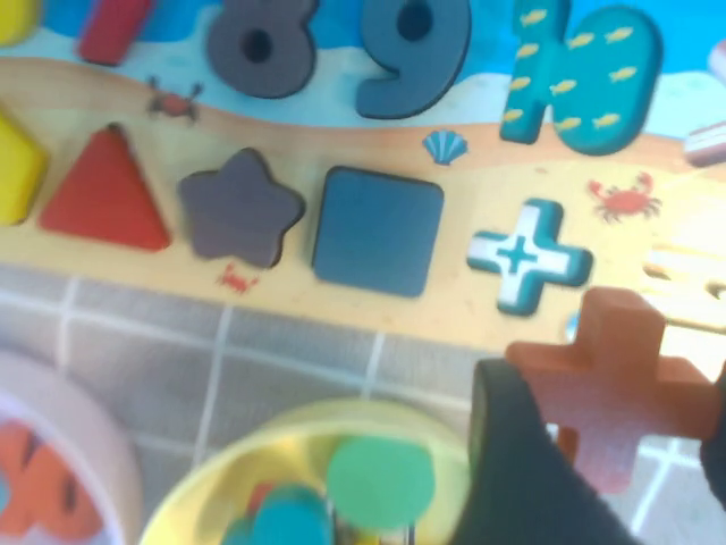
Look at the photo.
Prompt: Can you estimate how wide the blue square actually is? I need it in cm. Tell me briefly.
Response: Looks like 3.2 cm.

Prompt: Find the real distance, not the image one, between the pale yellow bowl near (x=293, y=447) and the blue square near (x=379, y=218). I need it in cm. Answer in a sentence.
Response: The distance is about 8.2 cm.

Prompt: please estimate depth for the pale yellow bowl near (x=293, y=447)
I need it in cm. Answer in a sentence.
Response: Its depth is about 22.2 cm.

